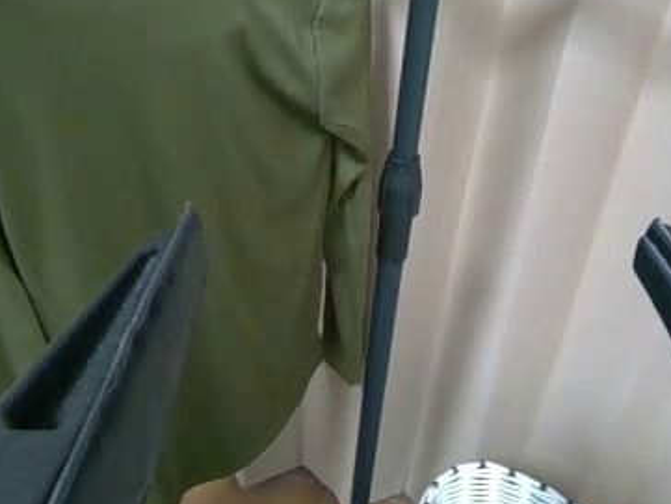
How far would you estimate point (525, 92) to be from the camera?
59.8 cm

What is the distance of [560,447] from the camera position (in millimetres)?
889

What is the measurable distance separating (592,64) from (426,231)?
260 mm

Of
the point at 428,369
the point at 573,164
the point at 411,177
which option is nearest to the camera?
the point at 411,177

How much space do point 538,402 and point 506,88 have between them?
1.538 feet

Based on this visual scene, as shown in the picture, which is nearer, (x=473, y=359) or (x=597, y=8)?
(x=597, y=8)

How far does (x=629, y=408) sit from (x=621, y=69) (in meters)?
0.479

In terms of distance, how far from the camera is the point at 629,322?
2.402 ft

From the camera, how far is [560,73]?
1.898ft

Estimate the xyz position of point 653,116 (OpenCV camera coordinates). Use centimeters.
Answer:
(31.5, -13.5, 58.5)

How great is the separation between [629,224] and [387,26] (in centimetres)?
33.8

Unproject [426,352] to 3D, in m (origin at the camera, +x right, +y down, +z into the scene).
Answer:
(0.128, 0.142, 0.851)

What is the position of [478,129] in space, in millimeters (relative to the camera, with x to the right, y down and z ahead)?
(150, -129, 632)

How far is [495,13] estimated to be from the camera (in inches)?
21.94

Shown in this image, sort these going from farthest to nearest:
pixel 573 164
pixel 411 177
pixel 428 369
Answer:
pixel 428 369 → pixel 573 164 → pixel 411 177

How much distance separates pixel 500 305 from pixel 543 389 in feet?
0.529

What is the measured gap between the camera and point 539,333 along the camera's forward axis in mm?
778

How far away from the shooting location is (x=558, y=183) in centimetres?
64.8

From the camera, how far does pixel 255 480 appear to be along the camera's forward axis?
1038mm

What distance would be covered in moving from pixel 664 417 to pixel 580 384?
125 mm

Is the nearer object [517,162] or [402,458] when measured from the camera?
[517,162]

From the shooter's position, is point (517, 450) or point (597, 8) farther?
point (517, 450)

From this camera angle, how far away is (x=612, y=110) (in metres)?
0.591
